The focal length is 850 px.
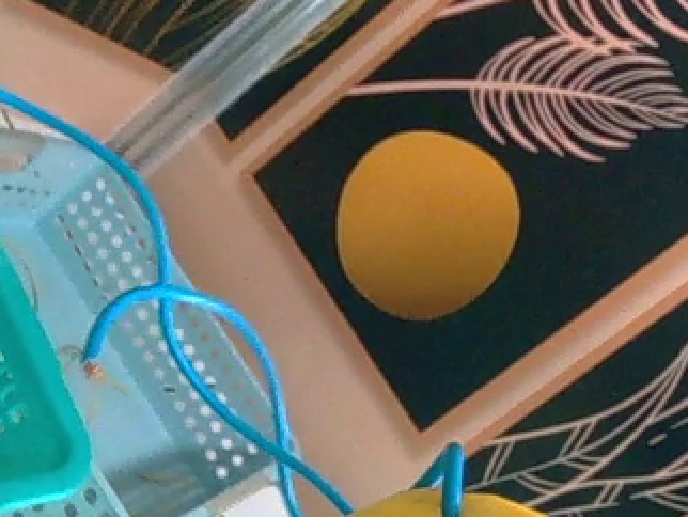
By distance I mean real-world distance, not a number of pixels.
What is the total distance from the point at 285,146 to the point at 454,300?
0.770 ft

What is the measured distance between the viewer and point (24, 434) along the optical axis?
0.421m

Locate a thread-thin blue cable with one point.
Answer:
(174, 295)

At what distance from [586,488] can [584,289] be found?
0.168 m

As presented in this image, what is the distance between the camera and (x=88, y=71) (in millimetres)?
796

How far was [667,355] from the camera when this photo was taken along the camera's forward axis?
0.687 m

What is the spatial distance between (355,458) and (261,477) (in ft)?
0.771

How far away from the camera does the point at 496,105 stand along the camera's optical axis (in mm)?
767

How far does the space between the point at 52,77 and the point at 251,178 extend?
0.675 ft

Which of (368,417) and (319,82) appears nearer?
(368,417)

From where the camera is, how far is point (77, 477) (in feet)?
1.318

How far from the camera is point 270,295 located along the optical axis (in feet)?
2.773

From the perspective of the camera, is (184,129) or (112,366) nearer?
(112,366)

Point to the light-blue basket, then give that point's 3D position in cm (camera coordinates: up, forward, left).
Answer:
(112, 419), at (-11.4, 62.0, 16.2)

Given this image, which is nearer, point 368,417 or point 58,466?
point 58,466

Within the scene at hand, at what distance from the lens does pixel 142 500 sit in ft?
1.940

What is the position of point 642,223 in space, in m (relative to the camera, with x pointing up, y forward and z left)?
(0.030, 0.704, -0.256)

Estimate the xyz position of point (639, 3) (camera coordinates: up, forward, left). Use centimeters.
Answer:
(22.6, 71.8, -26.2)

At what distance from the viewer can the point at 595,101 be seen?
28.68 inches
